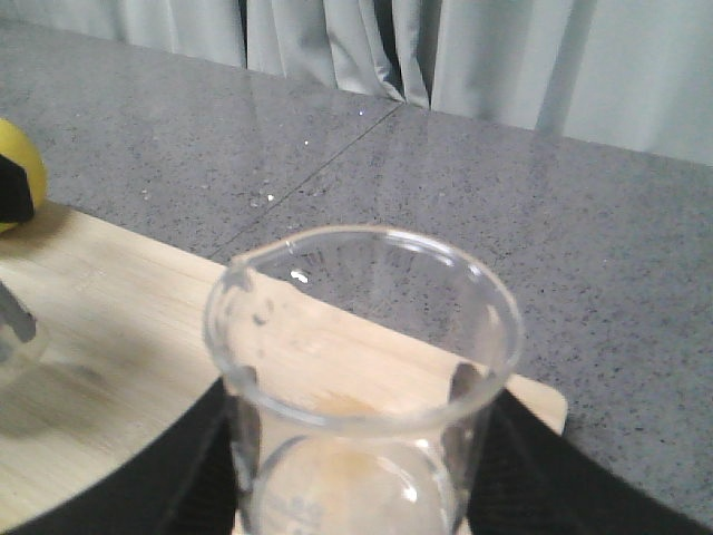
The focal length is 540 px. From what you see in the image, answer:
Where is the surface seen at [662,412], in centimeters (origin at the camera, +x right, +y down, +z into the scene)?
(13.8, 7.2, 25.1)

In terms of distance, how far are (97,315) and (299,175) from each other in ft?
0.658

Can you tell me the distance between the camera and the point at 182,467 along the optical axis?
7.7cm

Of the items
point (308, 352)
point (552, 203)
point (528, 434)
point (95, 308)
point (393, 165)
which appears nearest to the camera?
point (528, 434)

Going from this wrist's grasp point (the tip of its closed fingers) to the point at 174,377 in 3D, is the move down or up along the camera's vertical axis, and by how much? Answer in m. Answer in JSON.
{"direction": "down", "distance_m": 0.021}

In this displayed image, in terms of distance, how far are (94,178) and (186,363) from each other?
0.231m

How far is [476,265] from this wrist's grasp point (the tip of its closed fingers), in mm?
214

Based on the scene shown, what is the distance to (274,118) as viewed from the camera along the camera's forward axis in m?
0.518

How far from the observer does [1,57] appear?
0.634 m

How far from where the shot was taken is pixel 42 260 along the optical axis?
0.980ft

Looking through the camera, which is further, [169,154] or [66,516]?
[169,154]

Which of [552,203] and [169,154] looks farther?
[169,154]

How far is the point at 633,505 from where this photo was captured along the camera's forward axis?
6.8 cm

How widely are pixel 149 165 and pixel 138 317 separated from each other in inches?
7.91

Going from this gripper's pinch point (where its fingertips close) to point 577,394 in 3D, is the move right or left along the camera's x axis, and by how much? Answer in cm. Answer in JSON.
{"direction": "right", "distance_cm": 10.2}

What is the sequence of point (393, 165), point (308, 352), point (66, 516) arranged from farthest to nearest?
point (393, 165)
point (308, 352)
point (66, 516)

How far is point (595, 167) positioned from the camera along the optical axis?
45.4 centimetres

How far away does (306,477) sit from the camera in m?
0.077

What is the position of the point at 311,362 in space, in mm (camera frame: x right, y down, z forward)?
(-10, 22, 112)

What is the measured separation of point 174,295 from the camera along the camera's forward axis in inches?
11.06

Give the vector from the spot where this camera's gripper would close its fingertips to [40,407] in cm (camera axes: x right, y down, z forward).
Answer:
(-13.0, 3.0, 10.5)

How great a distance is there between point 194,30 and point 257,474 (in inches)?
25.85

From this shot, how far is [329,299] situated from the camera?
10.7 cm

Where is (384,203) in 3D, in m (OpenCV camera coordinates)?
(0.018, -0.038, 0.398)

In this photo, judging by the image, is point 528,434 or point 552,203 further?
point 552,203

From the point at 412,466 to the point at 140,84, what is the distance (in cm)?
59.2

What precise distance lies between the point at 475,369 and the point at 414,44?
18.28 inches
